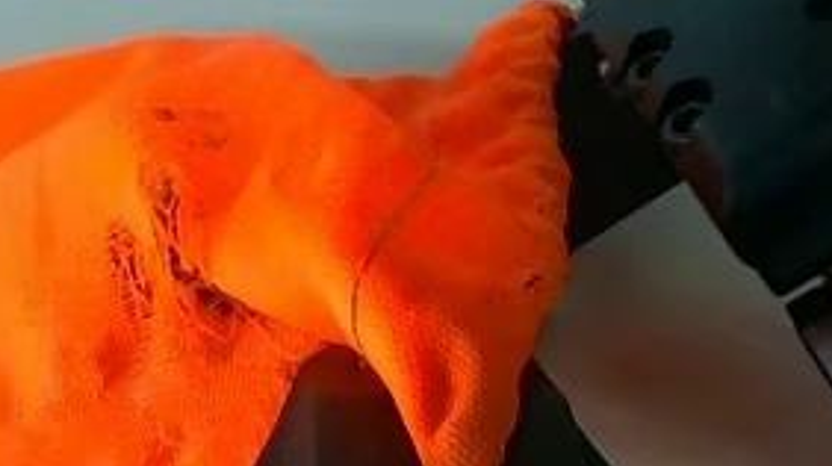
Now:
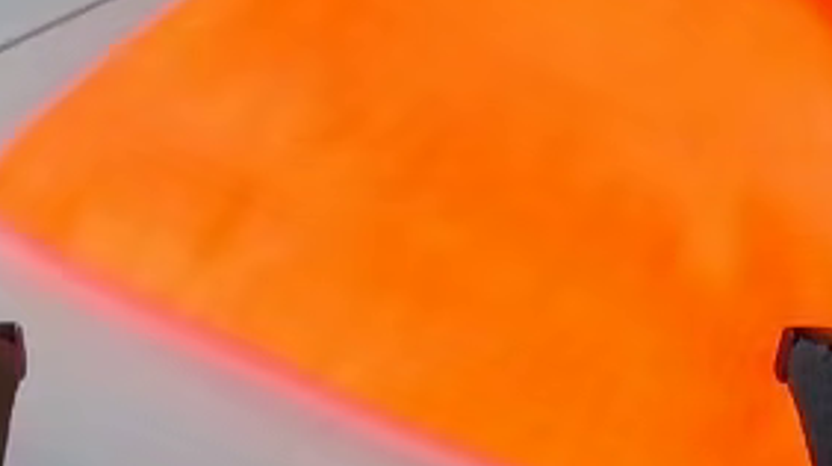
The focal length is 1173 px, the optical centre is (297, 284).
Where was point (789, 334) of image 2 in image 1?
on the gripper
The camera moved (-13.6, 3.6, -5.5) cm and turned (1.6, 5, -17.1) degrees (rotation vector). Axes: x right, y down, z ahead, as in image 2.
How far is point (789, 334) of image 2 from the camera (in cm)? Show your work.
In image 1: it moves with the camera, so can't triangulate
Estimated depth ~ 10.8 cm
